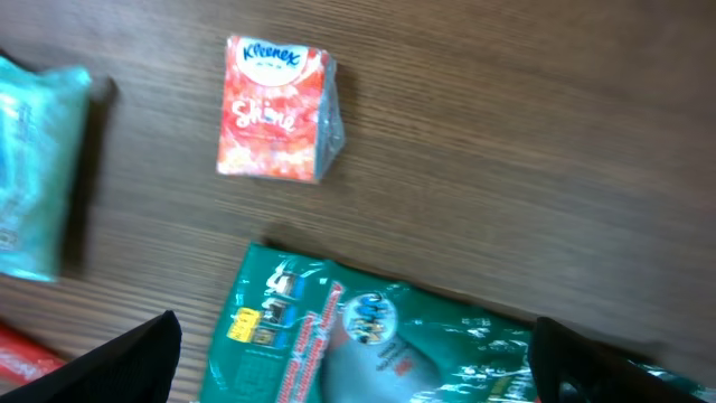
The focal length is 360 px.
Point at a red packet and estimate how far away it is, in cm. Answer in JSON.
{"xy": [282, 140], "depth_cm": 18.9}
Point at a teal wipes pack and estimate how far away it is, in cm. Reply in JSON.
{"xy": [43, 99], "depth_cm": 18.8}
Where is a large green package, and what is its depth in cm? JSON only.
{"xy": [333, 335], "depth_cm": 21.8}
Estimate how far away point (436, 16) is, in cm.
20.6
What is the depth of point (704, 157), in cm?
21.5
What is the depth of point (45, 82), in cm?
19.1
